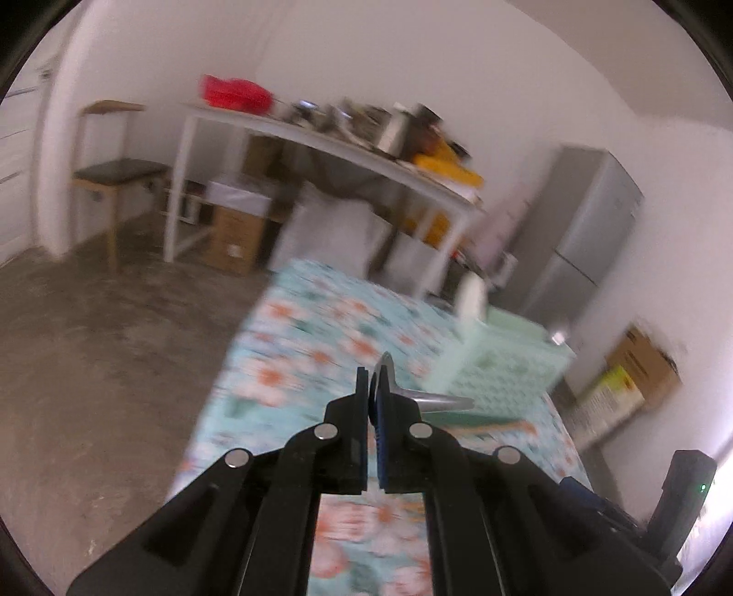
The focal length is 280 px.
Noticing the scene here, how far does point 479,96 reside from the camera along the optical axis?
5.039ft

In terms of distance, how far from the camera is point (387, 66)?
1.477m

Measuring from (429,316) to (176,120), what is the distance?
175.3 cm

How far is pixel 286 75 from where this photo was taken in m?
1.529

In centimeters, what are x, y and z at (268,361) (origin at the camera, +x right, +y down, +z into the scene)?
(-10.4, 5.5, 28.1)

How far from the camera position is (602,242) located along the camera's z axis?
144.7cm

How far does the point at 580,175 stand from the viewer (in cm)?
138.7

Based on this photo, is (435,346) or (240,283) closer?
(435,346)

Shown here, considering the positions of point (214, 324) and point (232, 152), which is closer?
point (214, 324)

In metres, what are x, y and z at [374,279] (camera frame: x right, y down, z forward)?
(0.039, -0.159, 1.546)

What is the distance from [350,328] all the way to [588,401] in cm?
145.8

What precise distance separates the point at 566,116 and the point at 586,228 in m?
1.078

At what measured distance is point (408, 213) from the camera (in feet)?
6.411

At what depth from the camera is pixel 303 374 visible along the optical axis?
0.286 metres

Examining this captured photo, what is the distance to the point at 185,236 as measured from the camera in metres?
1.244

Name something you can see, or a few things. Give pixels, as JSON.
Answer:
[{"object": "cardboard box", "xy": [646, 366]}, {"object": "metal spoon", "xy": [439, 401]}]

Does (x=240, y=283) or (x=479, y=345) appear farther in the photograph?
(x=240, y=283)

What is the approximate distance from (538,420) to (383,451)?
45.7 centimetres
